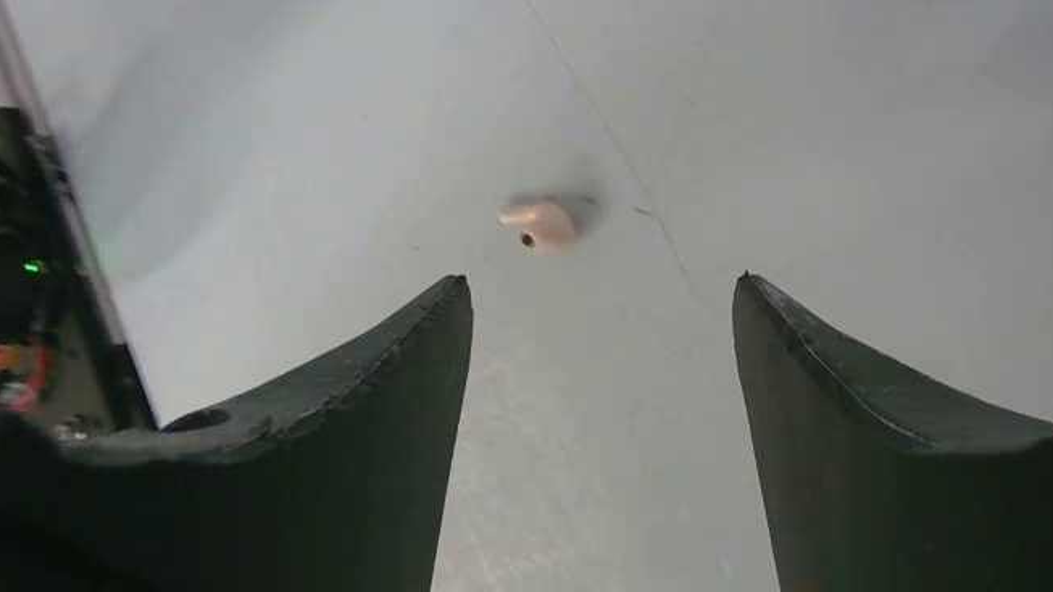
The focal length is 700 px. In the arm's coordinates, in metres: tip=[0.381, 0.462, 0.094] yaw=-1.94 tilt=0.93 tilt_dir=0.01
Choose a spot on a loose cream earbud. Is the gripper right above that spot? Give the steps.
Loose cream earbud: at (542, 218)
Spot straight below the gripper: (706, 254)
Offset right in the image ~ -0.057 m
Offset up in the image ~ 0.010 m
Image right, in the arm's axes = (cos(yaw), sin(yaw)) = (cos(-1.94), sin(-1.94)) = (-0.361, -0.933)
Image up, in the arm's axes = (-sin(yaw), cos(yaw)) = (0.933, -0.361)
Move = offset right * image right + offset up * image up = -0.057 * (-0.361, -0.933) + 0.010 * (0.933, -0.361) = (0.030, 0.050) m
Goal = tip + move = (0.381, 0.462) + (0.030, 0.050) = (0.411, 0.512) m
Length of the move = sqrt(0.030**2 + 0.050**2) = 0.058 m
Lined up (within 0.02 m)? 0.058 >= 0.02, so no
